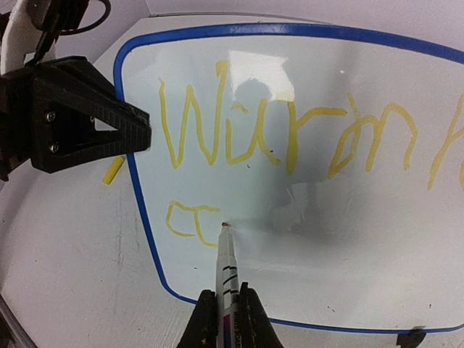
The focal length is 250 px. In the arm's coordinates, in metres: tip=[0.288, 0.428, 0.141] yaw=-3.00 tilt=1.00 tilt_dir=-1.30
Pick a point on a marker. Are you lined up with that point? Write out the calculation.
Marker: at (228, 290)
Where the gripper would land, going straight down: (259, 302)
Error right in the image ≈ -0.001 m
Error up in the image ≈ 0.003 m
Image right, in the arm's axes = (cos(yaw), sin(yaw)) = (cos(-3.00), sin(-3.00)) = (-0.990, -0.141)
Image up, in the arm's axes = (-sin(yaw), cos(yaw)) = (0.141, -0.990)
Move = error right · image right + error up · image up = -0.001 · (-0.990, -0.141) + 0.003 · (0.141, -0.990) = (0.001, -0.003) m
Goal = tip + move = (0.288, 0.428) + (0.001, -0.003) = (0.289, 0.425) m
Length of the move = √(0.001² + (-0.003)²) = 0.003 m
Lined up (within 0.02 m)? 0.003 < 0.02, so yes
